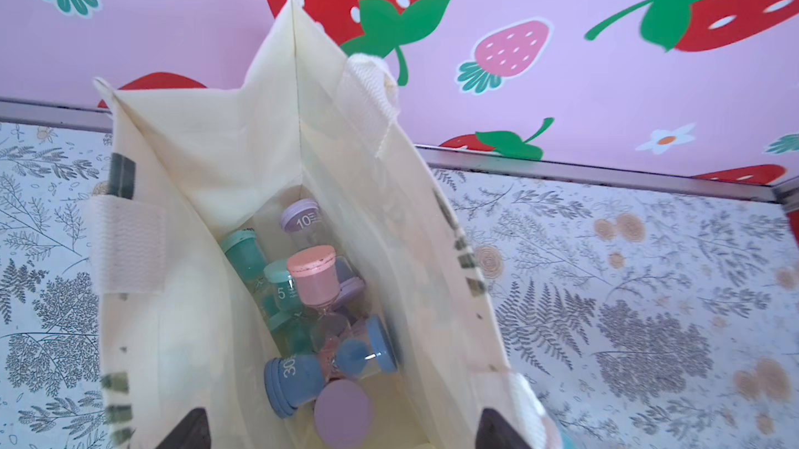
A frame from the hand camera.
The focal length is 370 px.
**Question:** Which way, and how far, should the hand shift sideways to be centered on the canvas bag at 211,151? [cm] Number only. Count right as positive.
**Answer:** -7.8

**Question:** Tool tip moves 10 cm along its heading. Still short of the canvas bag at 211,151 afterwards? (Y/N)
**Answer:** Y

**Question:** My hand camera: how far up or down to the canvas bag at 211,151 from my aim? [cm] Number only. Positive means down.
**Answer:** -2.1

